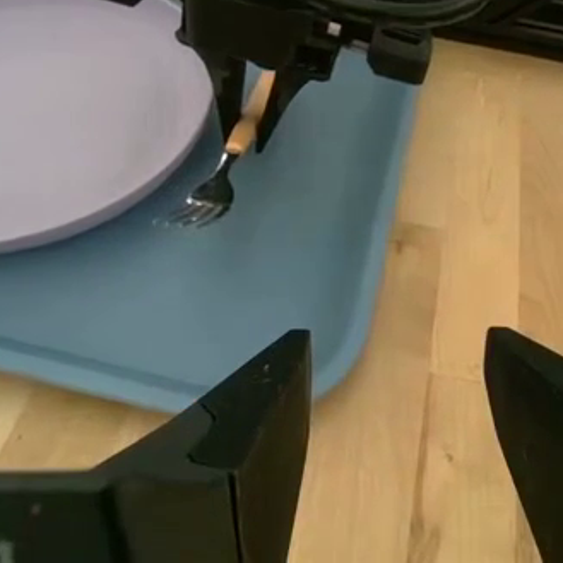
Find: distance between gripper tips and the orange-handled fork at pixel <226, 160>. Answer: 244mm
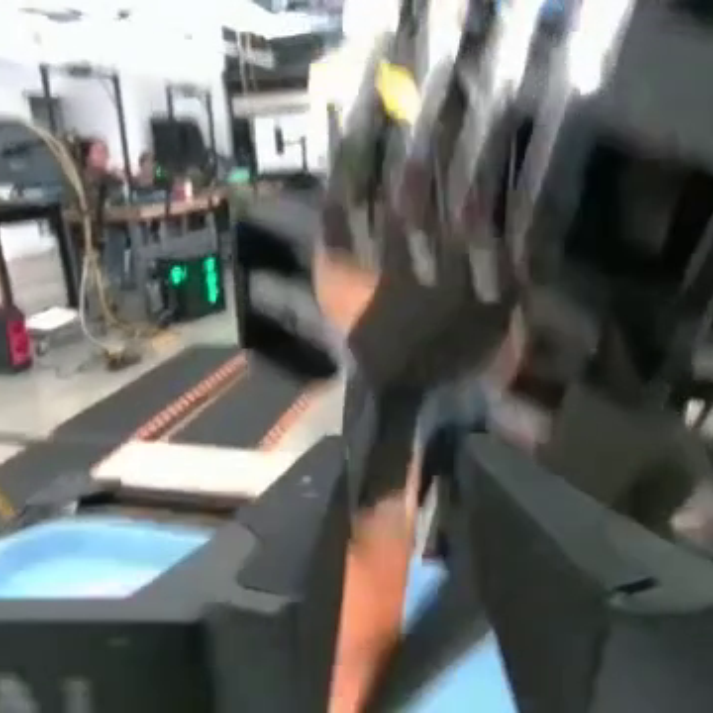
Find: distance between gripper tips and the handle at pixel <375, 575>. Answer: 19mm
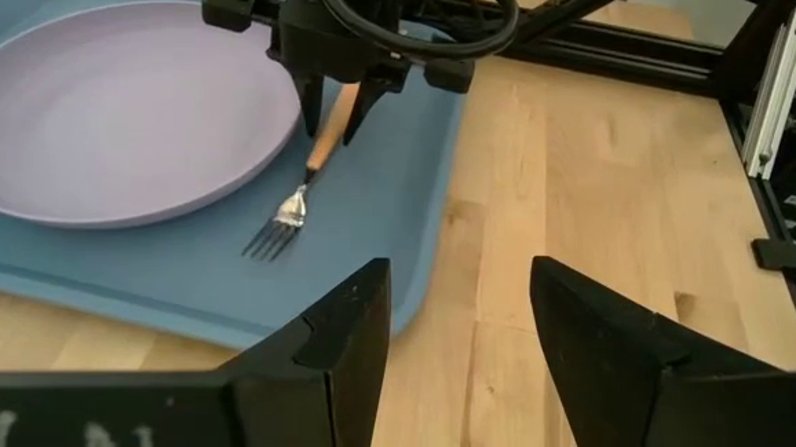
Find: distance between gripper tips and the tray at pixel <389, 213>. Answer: 220mm
